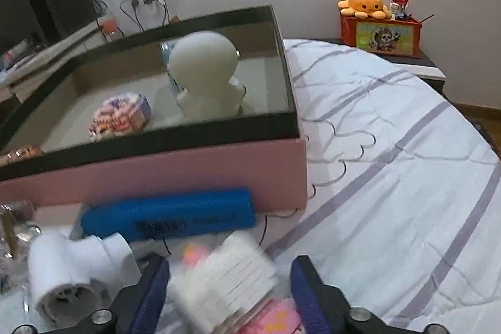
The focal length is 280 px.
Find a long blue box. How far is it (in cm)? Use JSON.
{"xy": [166, 220], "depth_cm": 14.3}
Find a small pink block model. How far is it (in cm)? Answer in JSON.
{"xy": [120, 114], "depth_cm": 21.0}
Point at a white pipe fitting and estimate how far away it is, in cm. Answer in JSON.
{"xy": [75, 273], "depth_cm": 9.8}
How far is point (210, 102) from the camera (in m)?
0.187
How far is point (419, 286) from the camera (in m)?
0.100
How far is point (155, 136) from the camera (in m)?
0.122
